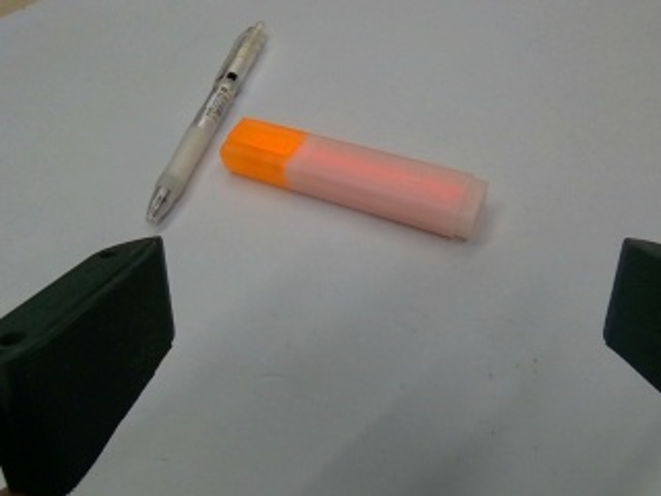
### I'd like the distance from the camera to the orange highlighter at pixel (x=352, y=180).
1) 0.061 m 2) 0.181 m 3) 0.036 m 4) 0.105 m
2)

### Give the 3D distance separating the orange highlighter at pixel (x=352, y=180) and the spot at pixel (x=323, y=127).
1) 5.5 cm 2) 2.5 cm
1)

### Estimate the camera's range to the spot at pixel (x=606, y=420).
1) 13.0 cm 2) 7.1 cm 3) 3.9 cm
1)

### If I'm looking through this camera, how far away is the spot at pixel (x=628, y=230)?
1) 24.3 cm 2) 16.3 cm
2)

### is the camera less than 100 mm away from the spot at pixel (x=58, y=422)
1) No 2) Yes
2)

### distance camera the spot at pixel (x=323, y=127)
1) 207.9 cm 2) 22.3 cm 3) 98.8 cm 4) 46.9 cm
2)

